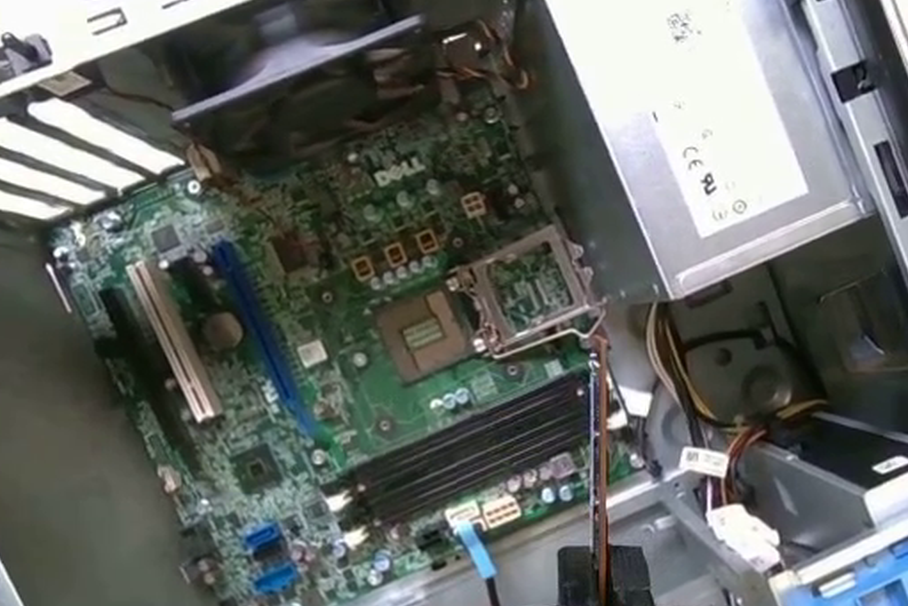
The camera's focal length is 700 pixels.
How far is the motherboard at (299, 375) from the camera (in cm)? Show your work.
Real size ≈ 24.8 cm
Endpoints: (145, 441), (577, 257)
Size in pixels = √((577 - 145)² + (441 - 257)²) = 470 px
Depth = focal length · real size / size in pixels = 700 · 24.8 / 470 = 36.9 cm
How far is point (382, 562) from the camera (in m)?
0.377
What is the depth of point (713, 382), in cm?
40.4
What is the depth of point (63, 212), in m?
0.355
